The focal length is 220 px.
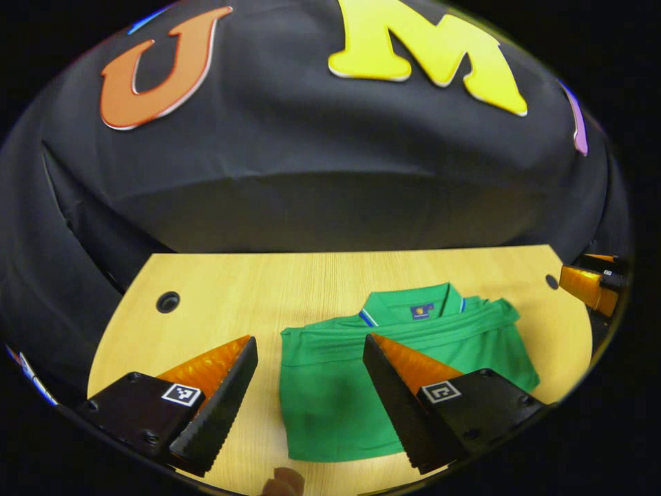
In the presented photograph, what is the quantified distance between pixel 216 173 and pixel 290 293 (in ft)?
0.765

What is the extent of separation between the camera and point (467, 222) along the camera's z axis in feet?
1.147

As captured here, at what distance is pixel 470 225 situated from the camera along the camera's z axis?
1.167 feet

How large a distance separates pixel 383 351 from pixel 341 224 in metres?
0.260

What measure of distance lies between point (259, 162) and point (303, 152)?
0.209 ft

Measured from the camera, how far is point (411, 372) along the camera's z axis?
8.9 centimetres

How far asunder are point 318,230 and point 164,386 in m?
0.324

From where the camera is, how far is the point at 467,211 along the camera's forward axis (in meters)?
0.332

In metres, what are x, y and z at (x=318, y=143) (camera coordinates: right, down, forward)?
(-0.013, -0.155, 0.259)

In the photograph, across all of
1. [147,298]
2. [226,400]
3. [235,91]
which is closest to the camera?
[226,400]

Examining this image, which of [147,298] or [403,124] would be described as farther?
[147,298]

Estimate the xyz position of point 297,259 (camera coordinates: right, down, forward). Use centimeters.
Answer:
(-5.8, 2.3, 38.0)

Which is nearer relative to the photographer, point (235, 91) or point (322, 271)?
point (235, 91)

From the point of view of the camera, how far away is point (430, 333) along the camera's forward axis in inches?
9.65

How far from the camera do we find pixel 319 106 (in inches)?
8.84

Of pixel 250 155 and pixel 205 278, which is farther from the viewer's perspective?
pixel 205 278

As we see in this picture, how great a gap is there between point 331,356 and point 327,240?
0.699 feet

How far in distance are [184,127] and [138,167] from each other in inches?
4.75

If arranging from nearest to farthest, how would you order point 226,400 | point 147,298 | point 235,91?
point 226,400
point 235,91
point 147,298

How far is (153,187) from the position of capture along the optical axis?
26.9 centimetres

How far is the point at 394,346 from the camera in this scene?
121 millimetres

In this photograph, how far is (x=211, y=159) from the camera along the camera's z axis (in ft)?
0.847

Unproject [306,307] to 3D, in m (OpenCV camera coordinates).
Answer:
(-0.033, 0.097, 0.302)
